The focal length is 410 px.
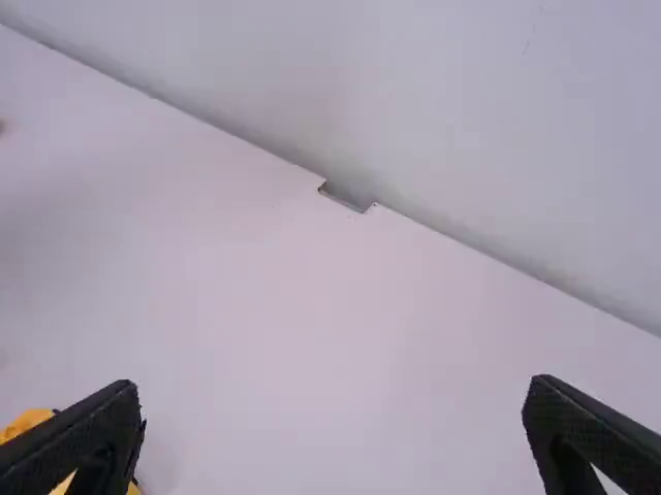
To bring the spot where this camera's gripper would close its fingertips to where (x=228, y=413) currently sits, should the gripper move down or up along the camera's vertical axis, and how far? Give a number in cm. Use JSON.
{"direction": "down", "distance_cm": 8.0}

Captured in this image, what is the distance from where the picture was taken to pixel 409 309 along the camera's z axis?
0.38 metres

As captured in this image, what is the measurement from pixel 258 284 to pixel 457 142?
24.9 centimetres

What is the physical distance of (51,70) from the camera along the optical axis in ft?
1.90

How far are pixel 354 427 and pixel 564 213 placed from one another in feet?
0.97

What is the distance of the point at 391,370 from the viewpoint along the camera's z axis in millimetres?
332

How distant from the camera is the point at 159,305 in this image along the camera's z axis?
0.34 meters

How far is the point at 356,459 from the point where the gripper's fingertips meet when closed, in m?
0.21

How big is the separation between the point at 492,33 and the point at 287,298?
29.5 cm

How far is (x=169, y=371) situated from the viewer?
30.1 centimetres

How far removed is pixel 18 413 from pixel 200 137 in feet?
1.20

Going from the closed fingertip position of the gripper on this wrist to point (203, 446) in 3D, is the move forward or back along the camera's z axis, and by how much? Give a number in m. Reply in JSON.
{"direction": "forward", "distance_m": 0.174}

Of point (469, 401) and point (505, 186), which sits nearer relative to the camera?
point (469, 401)

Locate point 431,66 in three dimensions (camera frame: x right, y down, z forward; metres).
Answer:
(0.097, -0.181, 0.391)

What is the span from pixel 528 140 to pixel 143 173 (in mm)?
407

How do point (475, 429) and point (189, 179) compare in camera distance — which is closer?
point (475, 429)

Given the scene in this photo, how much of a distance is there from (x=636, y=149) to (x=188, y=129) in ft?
1.62

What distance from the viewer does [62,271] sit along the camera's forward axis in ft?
1.13

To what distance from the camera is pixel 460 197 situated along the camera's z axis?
45.4 centimetres

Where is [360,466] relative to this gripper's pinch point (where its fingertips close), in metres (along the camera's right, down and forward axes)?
(0.019, 0.113, 0.181)

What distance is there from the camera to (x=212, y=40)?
50.1cm

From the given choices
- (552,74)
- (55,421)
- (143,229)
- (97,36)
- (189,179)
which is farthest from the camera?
(97,36)

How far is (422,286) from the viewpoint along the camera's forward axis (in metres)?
0.41

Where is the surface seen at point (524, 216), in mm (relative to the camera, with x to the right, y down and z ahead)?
(204, -39, 428)

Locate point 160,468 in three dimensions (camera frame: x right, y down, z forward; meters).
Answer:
(-0.109, 0.138, 0.255)

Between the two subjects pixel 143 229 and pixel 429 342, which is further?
pixel 143 229

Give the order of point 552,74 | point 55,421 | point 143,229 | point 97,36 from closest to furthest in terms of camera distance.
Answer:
point 55,421 < point 552,74 < point 143,229 < point 97,36
